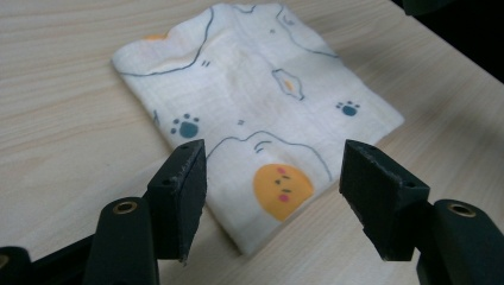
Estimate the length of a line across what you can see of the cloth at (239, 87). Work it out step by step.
Real size ~ 14.0 cm
Edges: (184, 22), (325, 189)
Size in pixels = sqrt((325 - 184)**2 + (189 - 22)**2) = 219 px
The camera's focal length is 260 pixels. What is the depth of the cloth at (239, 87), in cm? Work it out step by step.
Depth = focal length * real size / size in pixels = 260 * 14.0 / 219 = 16.6 cm
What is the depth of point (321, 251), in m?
0.136
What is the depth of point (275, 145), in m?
0.151
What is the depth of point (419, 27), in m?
0.327
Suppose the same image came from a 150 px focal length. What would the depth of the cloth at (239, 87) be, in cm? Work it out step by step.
Depth = focal length * real size / size in pixels = 150 * 14.0 / 219 = 9.6 cm
